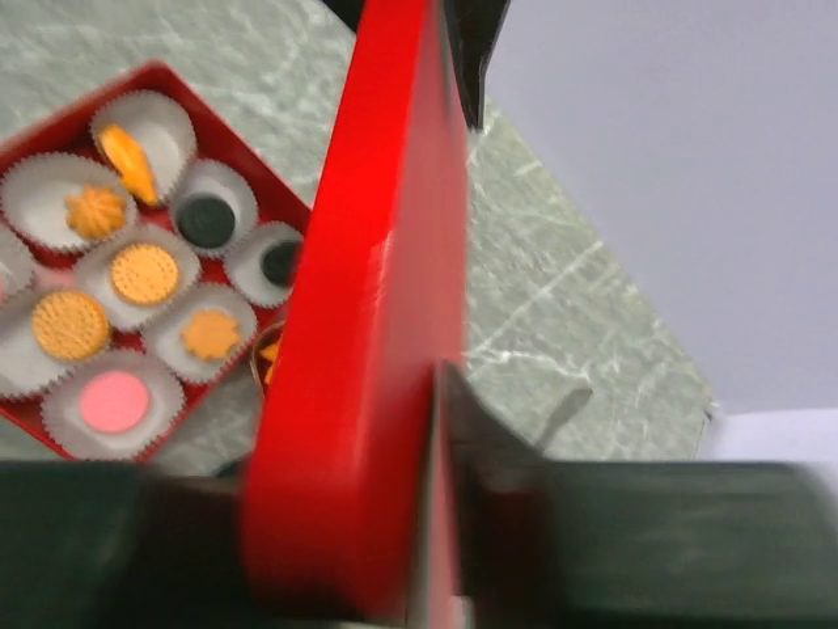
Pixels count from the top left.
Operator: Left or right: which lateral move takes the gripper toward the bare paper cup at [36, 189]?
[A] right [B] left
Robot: [B] left
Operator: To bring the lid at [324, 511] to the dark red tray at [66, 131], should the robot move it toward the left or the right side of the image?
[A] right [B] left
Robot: [B] left
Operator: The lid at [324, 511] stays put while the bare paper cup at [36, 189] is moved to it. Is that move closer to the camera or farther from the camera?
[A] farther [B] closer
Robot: [B] closer
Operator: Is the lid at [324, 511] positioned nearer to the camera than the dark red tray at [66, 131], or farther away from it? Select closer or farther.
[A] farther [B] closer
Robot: [B] closer
